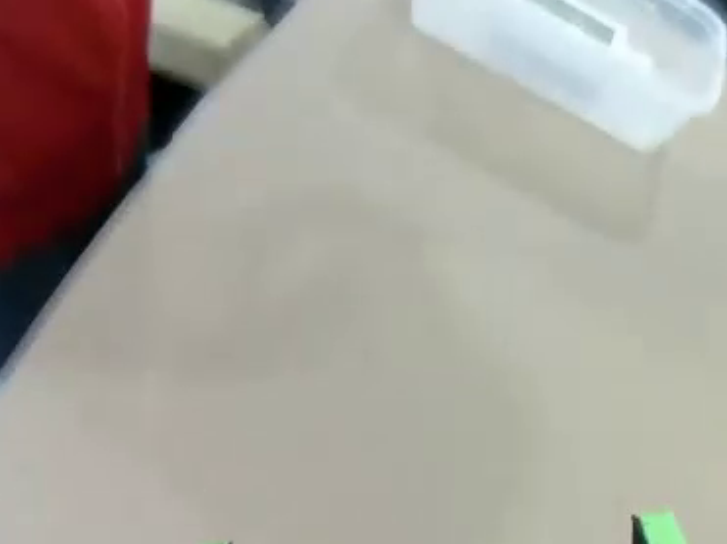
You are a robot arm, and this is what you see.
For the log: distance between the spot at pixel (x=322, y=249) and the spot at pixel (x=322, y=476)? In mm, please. 179 mm
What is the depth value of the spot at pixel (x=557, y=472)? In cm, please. 49.7 cm
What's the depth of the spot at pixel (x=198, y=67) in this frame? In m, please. 1.624 m
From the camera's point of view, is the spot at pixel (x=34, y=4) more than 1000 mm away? No
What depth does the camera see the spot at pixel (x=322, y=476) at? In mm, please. 462 mm
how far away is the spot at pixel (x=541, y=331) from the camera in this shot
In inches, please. 22.0 in
